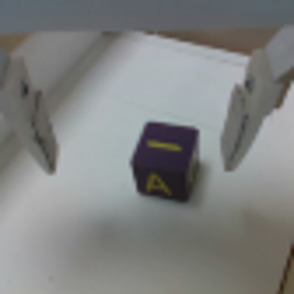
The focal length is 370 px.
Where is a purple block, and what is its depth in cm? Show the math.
Position in the image: (162, 159)
Opposite edges: (160, 194), (170, 125)
Size in pixels = √((170 − 160)² + (194 − 125)²) = 70 px
Actual size ≈ 4.4 cm
Distance from the camera = focal length × actual size / size in pixels = 370 × 4.4 / 70 = 23.3 cm
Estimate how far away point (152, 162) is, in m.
0.217
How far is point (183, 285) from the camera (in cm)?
20.7
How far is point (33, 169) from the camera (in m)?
0.267
